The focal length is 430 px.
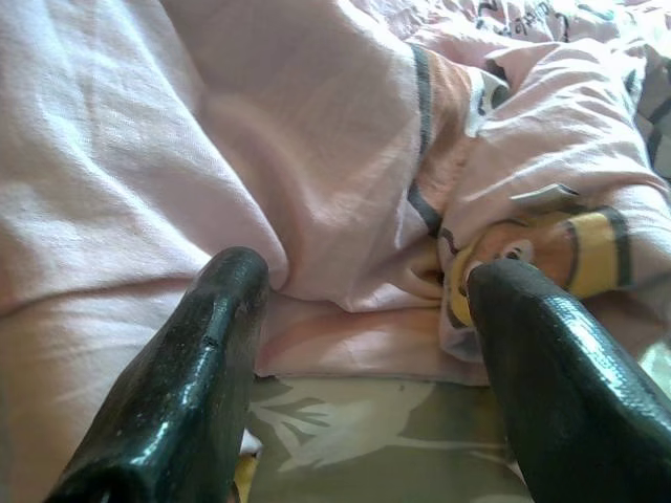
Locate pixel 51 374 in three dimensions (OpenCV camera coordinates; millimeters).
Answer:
(-57, 25, 83)

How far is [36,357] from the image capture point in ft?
0.274

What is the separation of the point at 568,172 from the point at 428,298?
0.087 metres

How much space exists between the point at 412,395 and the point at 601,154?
0.439 ft

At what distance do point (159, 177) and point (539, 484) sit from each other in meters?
0.118

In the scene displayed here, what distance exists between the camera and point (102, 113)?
112 millimetres

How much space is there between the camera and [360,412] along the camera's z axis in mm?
198

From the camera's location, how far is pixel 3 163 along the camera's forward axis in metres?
0.092

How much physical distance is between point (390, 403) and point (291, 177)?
0.379ft

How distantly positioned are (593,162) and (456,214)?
0.197ft

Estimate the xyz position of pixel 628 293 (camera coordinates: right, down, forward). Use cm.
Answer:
(9.5, 1.4, 13.5)

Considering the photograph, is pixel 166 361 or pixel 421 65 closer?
pixel 166 361

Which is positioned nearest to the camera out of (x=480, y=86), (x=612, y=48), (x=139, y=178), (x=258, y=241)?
(x=139, y=178)

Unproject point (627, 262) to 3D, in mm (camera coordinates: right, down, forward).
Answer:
(90, 4, 129)

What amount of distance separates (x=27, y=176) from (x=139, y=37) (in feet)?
0.204

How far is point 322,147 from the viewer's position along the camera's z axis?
0.173m

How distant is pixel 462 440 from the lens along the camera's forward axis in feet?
0.652

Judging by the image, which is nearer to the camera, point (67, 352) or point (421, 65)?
point (67, 352)

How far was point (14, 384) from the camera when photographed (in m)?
0.083

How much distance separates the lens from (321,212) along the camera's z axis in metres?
0.176

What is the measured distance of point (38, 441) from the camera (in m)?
0.082

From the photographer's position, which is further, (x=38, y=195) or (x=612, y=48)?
(x=612, y=48)

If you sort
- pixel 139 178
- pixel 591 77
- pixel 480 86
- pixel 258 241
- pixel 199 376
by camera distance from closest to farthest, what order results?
pixel 199 376, pixel 139 178, pixel 258 241, pixel 591 77, pixel 480 86
